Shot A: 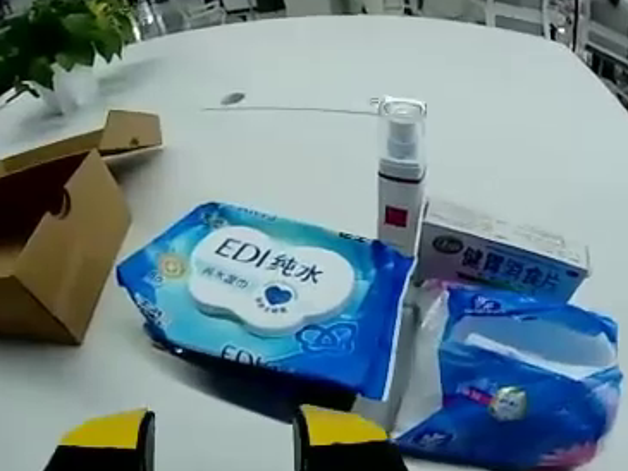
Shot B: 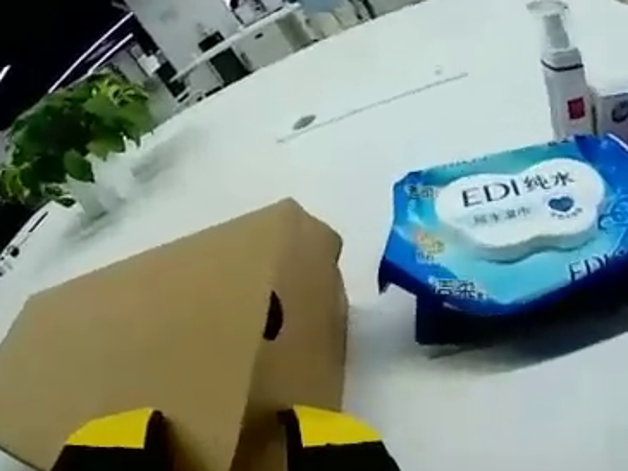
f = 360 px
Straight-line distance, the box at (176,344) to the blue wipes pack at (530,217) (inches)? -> Estimated: 7.1 inches.
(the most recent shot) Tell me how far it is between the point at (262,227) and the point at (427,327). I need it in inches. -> Just about 4.1 inches.
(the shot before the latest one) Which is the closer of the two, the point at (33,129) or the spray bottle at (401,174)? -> Closer: the spray bottle at (401,174)
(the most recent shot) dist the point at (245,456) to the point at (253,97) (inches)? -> ~30.6 inches
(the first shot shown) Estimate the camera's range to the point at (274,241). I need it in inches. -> Roughly 9.6 inches.
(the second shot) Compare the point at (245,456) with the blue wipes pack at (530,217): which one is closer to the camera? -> Pretty sure it's the point at (245,456).
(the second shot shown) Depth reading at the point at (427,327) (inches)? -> The camera is 7.4 inches from the point at (427,327).
